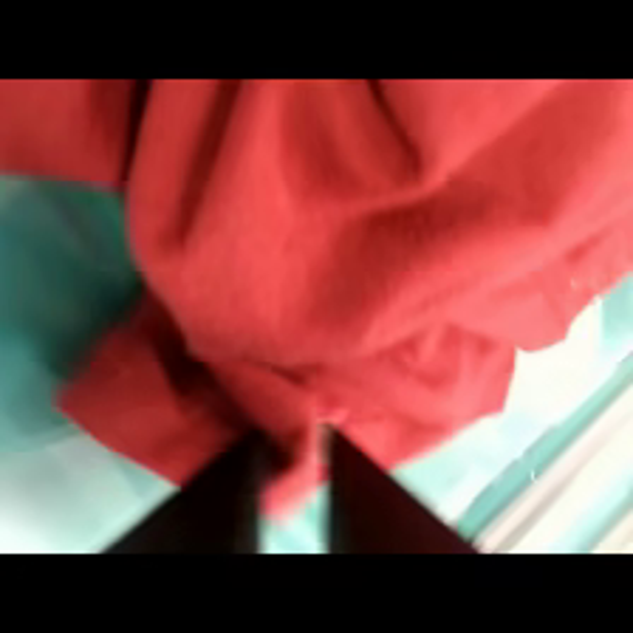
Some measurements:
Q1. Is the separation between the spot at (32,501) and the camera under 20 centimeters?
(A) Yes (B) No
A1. (A)

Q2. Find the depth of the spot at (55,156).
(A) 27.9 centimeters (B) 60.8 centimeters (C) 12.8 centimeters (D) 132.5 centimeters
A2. (C)

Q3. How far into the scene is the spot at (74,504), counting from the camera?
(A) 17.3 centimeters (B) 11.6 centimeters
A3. (A)

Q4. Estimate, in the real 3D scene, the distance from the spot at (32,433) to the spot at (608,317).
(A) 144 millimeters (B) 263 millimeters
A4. (B)

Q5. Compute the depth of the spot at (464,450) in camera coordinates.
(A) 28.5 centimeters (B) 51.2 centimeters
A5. (A)

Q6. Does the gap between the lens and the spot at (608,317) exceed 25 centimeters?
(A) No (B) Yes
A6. (B)

